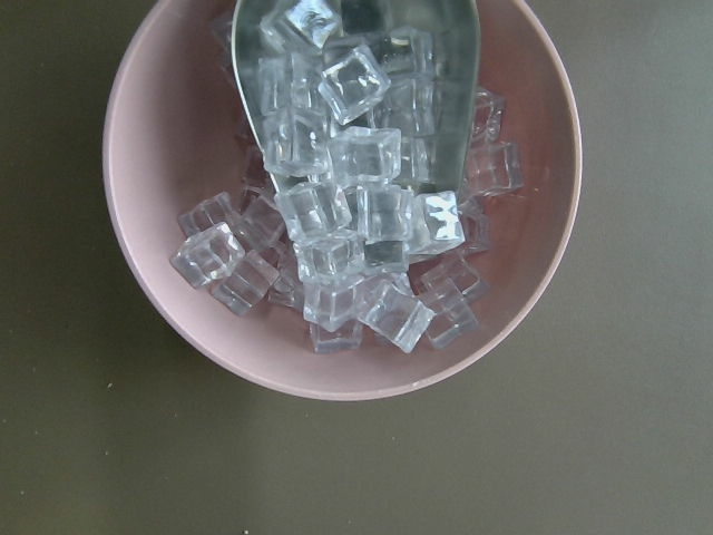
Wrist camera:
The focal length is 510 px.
[request] which is nearer, the spot at pixel (666, 78) or the spot at pixel (287, 389)
[reply] The spot at pixel (287, 389)
[request] From where this photo was taken, how far away is the spot at pixel (535, 241)? (in inches)
[reply] 9.5 inches
[request] Find the distance between the spot at pixel (666, 78) and the spot at pixel (534, 372). (in inches)
[reply] 7.9 inches
[request] Could you tell me how far apart the spot at pixel (82, 245) and the spot at pixel (535, 241) really are? (in inches)
[reply] 10.1 inches
